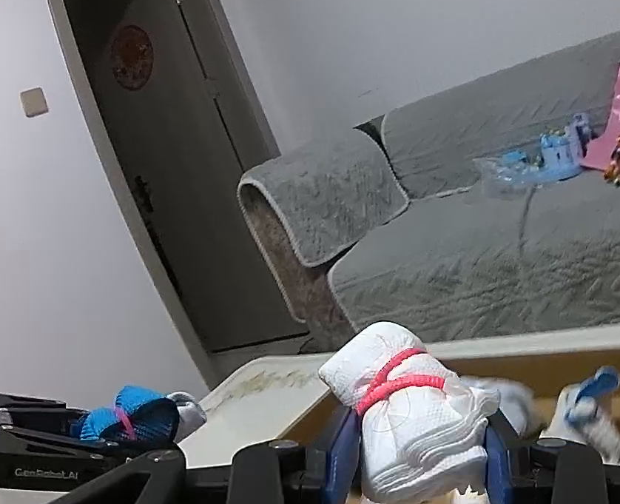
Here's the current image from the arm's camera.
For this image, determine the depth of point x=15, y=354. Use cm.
142.1cm from the camera.
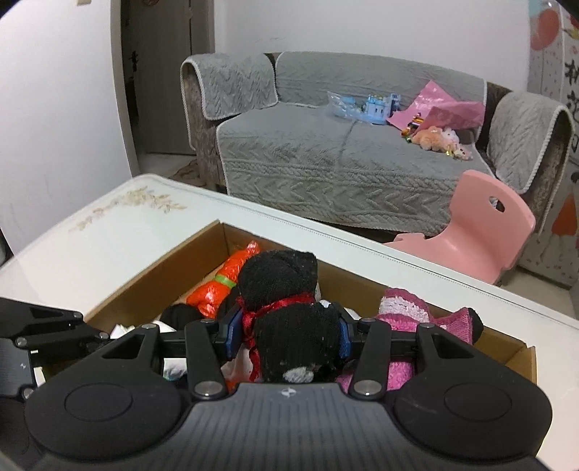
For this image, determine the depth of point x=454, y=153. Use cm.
80.6cm from the camera.
